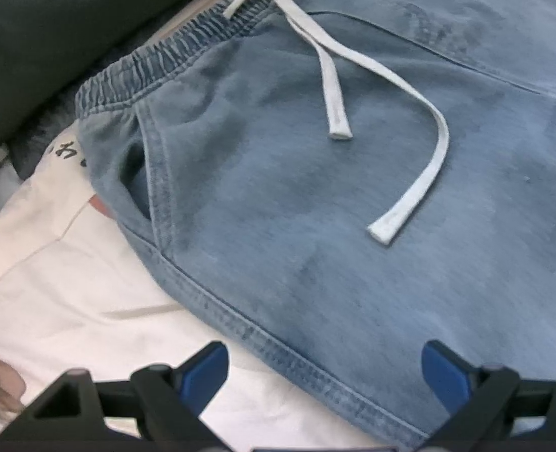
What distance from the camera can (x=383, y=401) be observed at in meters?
0.193

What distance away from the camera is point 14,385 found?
0.220m

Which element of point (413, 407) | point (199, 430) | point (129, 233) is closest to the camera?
point (199, 430)

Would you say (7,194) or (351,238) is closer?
(351,238)

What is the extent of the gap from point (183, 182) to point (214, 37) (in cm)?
13.3

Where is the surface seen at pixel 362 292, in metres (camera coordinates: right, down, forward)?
(0.049, 0.038, 0.214)

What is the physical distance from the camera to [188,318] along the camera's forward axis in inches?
9.34

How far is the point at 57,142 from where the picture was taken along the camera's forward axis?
0.950ft

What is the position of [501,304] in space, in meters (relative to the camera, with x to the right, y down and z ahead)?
(0.134, 0.046, 0.196)

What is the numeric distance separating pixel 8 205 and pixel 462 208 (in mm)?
360

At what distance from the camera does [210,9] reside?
284mm

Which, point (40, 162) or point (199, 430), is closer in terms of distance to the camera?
point (199, 430)

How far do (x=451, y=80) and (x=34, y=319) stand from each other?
1.160 feet

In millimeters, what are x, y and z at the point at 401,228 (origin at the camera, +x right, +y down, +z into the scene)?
(75, 1, 221)

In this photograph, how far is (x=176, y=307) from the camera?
0.786 ft

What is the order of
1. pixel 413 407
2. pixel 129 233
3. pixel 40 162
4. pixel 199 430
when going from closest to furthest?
1. pixel 199 430
2. pixel 413 407
3. pixel 129 233
4. pixel 40 162

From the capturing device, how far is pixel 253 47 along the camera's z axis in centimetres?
27.4

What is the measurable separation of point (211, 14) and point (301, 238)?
20.9 cm

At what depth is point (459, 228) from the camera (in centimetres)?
21.3

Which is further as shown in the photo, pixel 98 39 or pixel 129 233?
pixel 98 39

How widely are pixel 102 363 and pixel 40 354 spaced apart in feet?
0.182

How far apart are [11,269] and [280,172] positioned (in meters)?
0.227

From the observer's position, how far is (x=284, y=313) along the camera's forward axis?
0.215 metres
